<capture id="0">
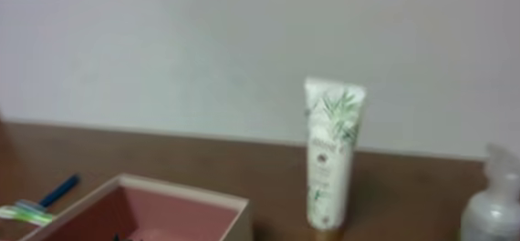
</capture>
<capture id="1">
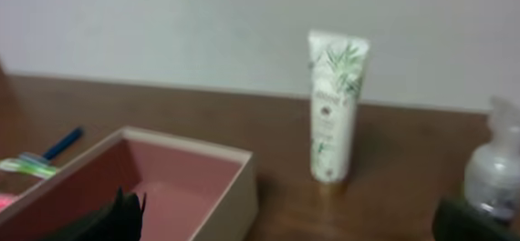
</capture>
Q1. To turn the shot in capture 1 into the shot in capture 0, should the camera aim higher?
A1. yes

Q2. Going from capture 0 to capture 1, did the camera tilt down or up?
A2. down

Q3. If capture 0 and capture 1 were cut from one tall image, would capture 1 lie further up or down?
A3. down

